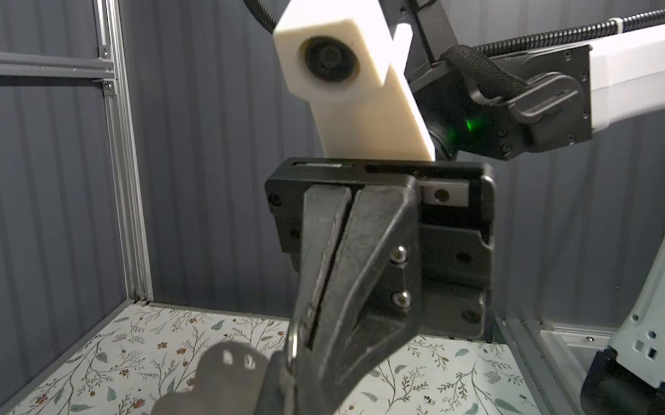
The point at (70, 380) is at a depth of 55.2 cm.
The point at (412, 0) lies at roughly 21.7 cm from the camera.
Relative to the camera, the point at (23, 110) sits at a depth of 50.7 cm.
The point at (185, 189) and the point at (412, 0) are 63.8 cm apart.
